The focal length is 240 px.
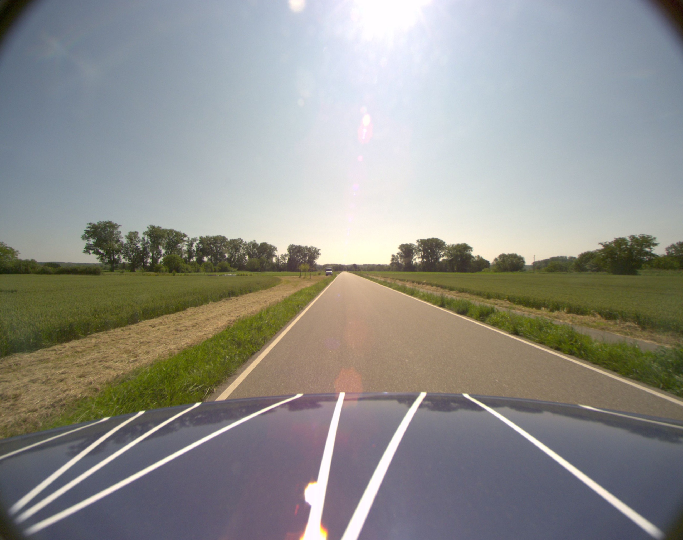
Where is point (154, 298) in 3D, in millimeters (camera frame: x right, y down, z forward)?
(-9945, 1364, 12659)

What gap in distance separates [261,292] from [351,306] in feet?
47.7

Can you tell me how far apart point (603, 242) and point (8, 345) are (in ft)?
395

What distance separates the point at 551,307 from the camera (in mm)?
11166

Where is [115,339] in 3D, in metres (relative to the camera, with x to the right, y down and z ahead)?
(-7.11, 2.09, 7.50)

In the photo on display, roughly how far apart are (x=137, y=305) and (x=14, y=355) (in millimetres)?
5199

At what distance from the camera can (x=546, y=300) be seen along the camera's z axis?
12.4 metres

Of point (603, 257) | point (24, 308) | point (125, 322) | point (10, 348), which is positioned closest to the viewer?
point (10, 348)

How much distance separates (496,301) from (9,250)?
133m

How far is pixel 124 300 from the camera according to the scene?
1232cm

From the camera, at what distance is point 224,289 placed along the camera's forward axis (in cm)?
1870

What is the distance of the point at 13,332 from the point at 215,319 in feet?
16.8

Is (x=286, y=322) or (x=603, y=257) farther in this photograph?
(x=603, y=257)

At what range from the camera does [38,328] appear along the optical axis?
675cm

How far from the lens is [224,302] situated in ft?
49.8

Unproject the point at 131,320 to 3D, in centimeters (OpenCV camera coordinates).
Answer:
(-809, 182, 917)

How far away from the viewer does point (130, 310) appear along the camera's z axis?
32.8ft

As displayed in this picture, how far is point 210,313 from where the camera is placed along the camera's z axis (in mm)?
11889

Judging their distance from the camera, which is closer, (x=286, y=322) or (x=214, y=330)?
(x=286, y=322)

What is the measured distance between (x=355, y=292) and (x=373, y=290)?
7.57 ft

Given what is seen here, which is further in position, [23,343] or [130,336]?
[130,336]

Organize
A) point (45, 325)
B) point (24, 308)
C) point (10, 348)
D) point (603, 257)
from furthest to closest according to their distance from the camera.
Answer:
point (603, 257), point (24, 308), point (45, 325), point (10, 348)

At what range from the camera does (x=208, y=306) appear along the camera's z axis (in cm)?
1400
